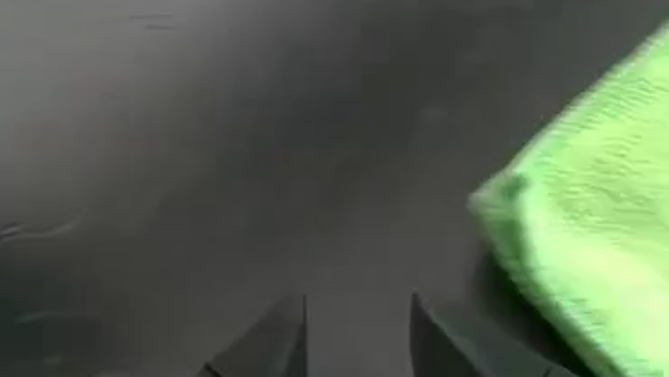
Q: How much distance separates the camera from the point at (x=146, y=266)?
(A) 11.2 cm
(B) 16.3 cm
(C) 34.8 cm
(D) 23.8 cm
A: (B) 16.3 cm
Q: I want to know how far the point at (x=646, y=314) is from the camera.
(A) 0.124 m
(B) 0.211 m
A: (A) 0.124 m
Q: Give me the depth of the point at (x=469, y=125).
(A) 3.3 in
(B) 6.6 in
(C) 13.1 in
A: (B) 6.6 in
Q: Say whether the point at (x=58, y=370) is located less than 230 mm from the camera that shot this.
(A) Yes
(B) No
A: (A) Yes
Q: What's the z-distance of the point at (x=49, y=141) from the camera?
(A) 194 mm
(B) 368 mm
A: (A) 194 mm
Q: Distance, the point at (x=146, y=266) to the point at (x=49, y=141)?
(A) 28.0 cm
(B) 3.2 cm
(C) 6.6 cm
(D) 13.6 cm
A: (C) 6.6 cm
